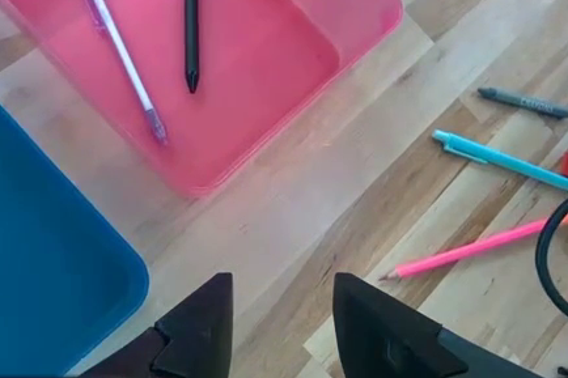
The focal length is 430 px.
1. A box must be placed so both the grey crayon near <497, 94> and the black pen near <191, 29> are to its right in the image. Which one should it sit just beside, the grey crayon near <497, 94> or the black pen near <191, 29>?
the black pen
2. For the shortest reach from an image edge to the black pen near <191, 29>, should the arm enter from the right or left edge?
left
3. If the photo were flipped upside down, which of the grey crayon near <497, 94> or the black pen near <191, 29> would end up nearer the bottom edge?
the black pen
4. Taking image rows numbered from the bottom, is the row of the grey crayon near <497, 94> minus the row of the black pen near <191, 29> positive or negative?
negative
